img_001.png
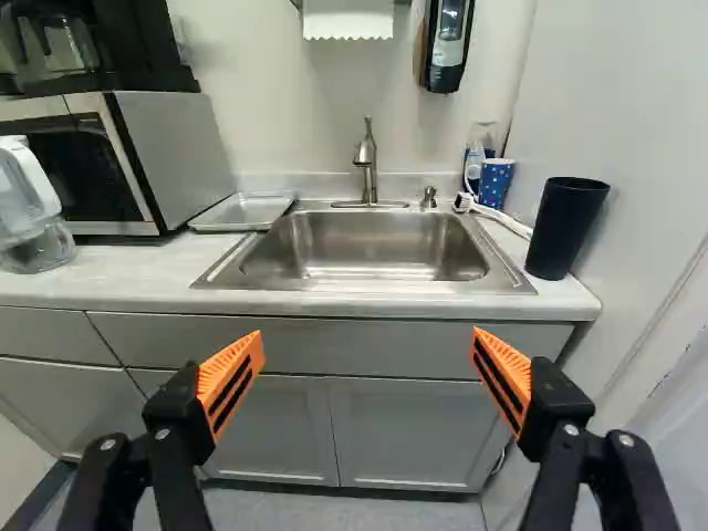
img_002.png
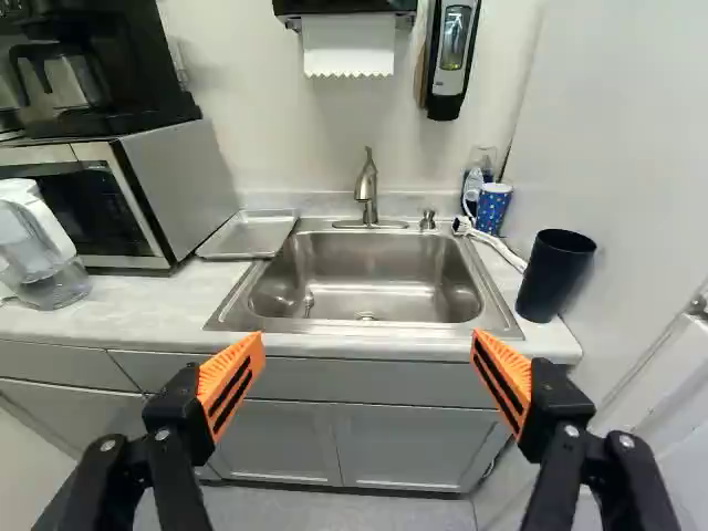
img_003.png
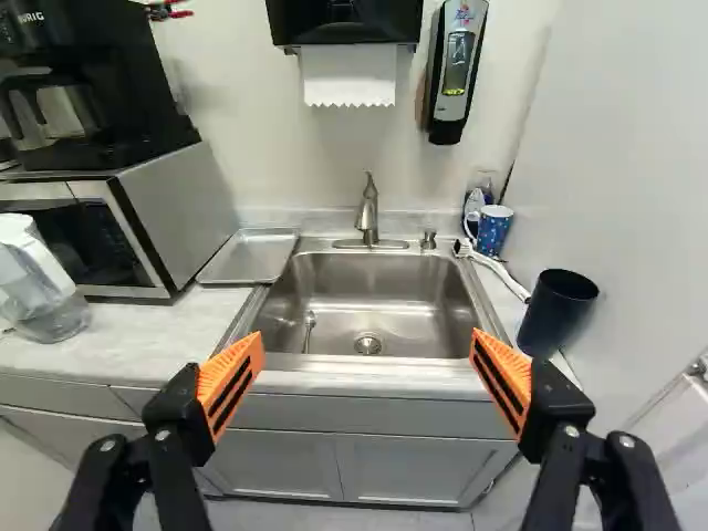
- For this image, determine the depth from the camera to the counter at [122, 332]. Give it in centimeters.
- roughly 60.9 centimeters
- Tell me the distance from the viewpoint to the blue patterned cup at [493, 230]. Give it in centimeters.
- roughly 77.5 centimeters
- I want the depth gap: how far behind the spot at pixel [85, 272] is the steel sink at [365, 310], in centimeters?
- roughly 30.2 centimeters
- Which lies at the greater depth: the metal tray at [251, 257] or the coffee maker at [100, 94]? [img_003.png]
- the metal tray
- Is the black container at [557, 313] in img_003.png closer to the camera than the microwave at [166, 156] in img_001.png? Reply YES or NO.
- YES
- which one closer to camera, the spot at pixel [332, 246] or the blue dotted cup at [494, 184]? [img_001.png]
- the blue dotted cup at [494, 184]
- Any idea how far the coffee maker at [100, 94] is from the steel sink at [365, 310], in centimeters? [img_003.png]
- roughly 86.6 centimeters
